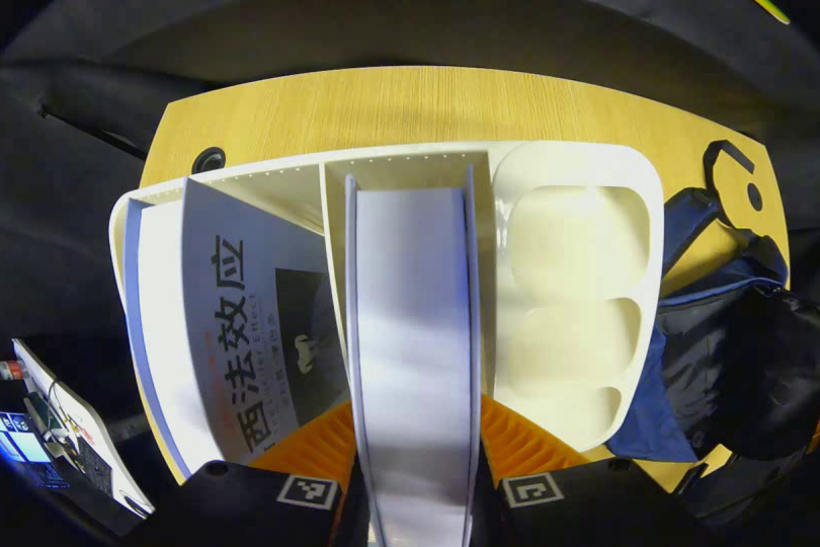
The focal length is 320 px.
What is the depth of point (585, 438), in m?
0.167
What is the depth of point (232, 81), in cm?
33.2
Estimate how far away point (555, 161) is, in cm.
13.3
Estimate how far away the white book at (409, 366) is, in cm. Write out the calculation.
Actual size: about 4.2 cm
Edges: (347, 368), (480, 365)
Apparent size = sqrt((480 - 347)^2 + (368 - 365)^2) = 133 px
Depth = focal length * actual size / apparent size = 320 * 4.2 / 133 = 10.1 cm
